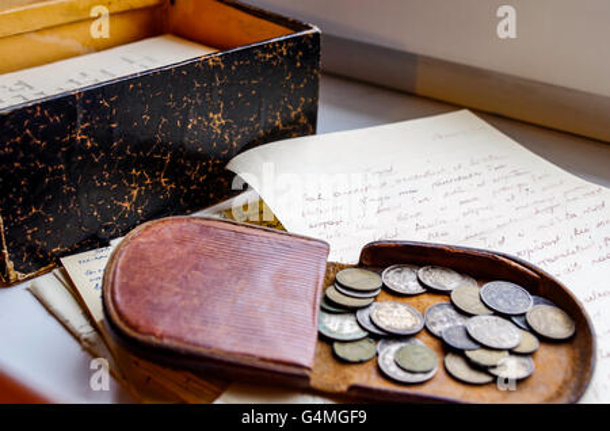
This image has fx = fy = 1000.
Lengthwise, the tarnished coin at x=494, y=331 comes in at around 0.7 inches.
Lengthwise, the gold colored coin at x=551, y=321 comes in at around 0.7 inches.
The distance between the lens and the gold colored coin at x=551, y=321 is 13.5 inches.
